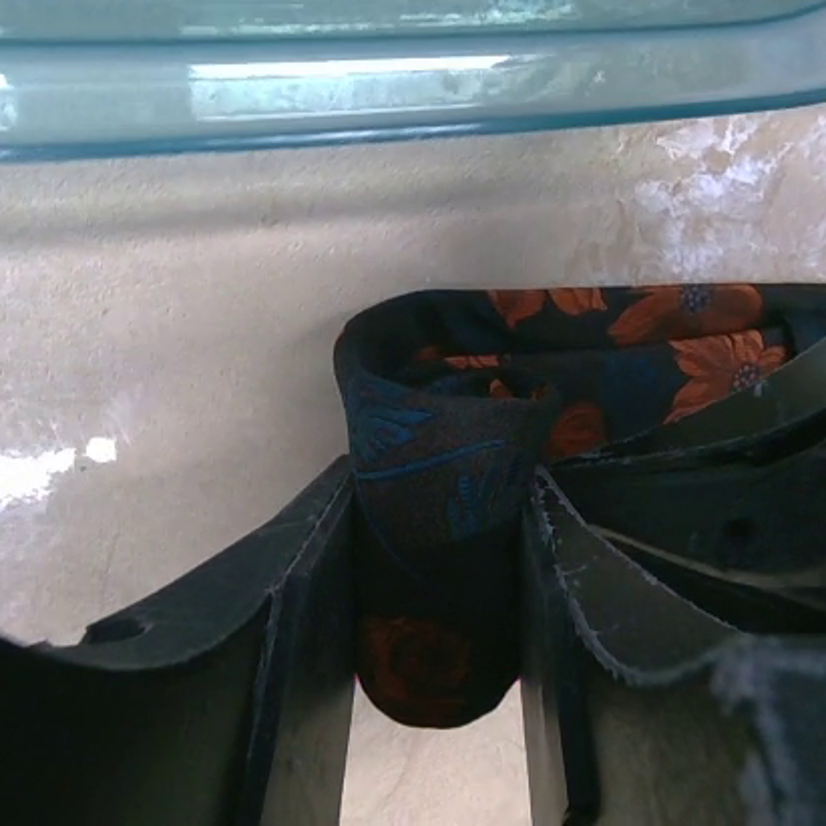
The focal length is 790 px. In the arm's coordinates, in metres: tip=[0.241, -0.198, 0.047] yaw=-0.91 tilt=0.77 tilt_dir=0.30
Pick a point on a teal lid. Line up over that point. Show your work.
Teal lid: at (59, 11)
Where the gripper would land: (442, 479)
Offset right in the image ~ -0.066 m
Offset up in the image ~ 0.088 m
Image right, in the arm's axes = (cos(yaw), sin(yaw)) = (cos(-0.91), sin(-0.91)) = (0.614, -0.790)
Image up, in the arm's axes = (-sin(yaw), cos(yaw)) = (0.790, 0.614)
Move = offset right * image right + offset up * image up = -0.066 * (0.614, -0.790) + 0.088 * (0.790, 0.614) = (0.029, 0.106) m
Goal = tip + move = (0.241, -0.198) + (0.029, 0.106) = (0.270, -0.092) m
Length of the move = sqrt(0.029**2 + 0.106**2) = 0.110 m
Lined up already (within 0.02 m)? 0.110 >= 0.02, so no
